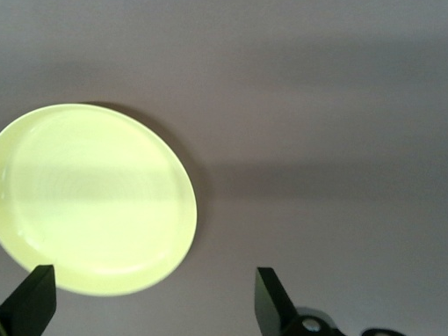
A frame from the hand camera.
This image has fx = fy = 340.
<question>Where does the yellow plate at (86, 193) sit, left or right, with respect to the gripper?</question>
<answer>Left.</answer>
<question>How far forward along the tool axis does the yellow plate sit relative to the gripper's fingertips? Give it in inches. Say it as you would aloud.</question>
<answer>Five inches.</answer>
